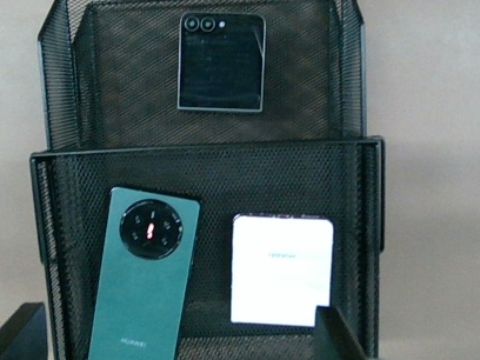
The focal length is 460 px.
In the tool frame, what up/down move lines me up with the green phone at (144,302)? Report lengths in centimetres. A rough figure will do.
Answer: down by 8 centimetres
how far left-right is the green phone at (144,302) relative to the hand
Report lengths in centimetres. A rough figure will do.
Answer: left by 4 centimetres
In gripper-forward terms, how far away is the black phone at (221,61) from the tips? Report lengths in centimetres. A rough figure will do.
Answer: 23 centimetres
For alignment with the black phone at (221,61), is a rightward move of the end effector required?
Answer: yes
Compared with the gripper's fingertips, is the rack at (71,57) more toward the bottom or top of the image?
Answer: top
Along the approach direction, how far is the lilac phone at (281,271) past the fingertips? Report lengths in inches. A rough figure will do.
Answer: 7 inches
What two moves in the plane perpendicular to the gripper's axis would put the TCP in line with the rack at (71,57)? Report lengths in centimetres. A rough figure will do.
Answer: left by 11 centimetres, then up by 11 centimetres
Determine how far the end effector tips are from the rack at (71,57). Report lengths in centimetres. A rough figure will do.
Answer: 30 centimetres
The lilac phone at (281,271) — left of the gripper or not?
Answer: no
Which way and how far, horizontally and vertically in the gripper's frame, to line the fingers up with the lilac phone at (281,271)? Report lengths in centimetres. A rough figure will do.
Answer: right by 6 centimetres, then down by 5 centimetres
